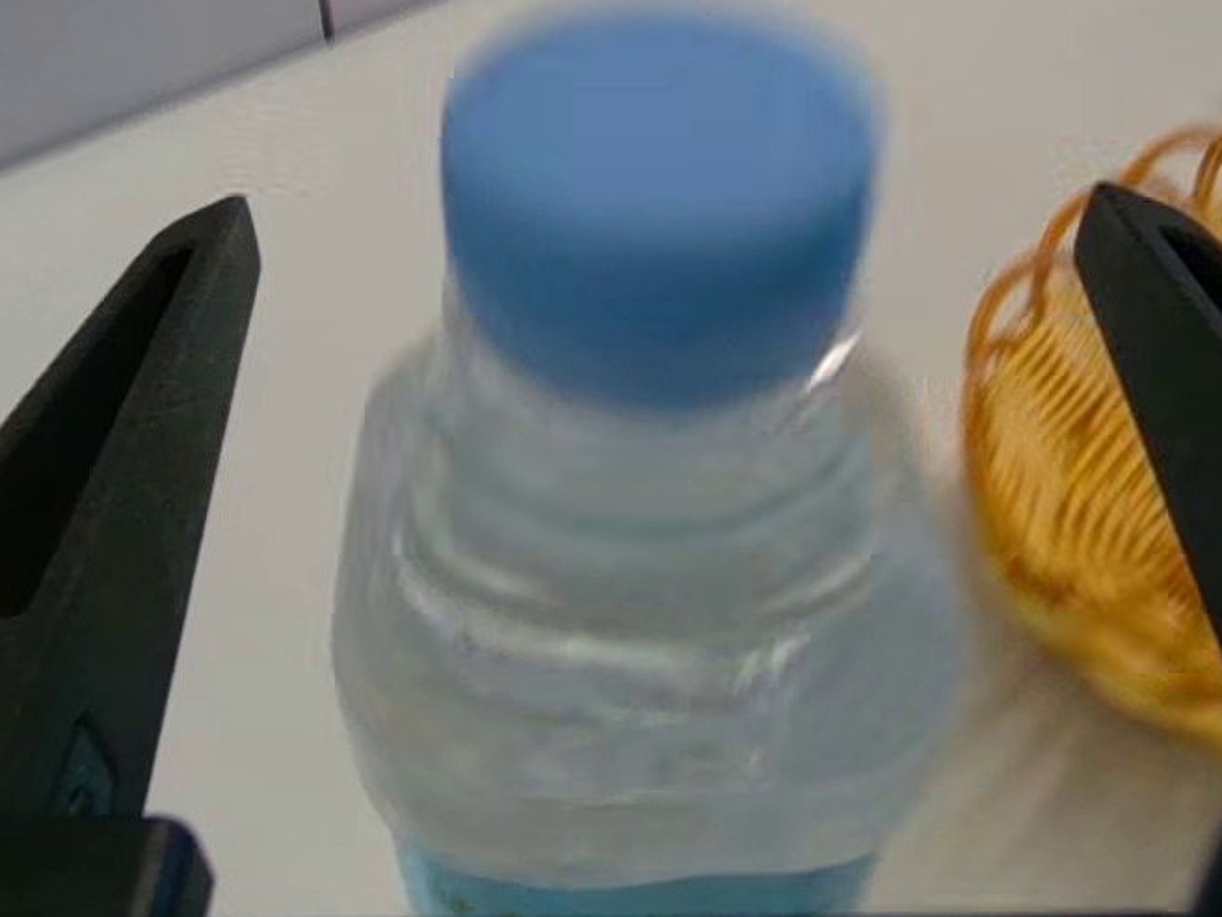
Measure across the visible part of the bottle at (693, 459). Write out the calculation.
Real span: about 13.5 cm
Endpoints: (360, 464), (918, 456)
Span in pixels = sqrt((918 - 360)^2 + (464 - 456)^2) = 558 px
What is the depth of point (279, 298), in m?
0.337
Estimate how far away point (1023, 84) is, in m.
0.414
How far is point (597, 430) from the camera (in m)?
0.289
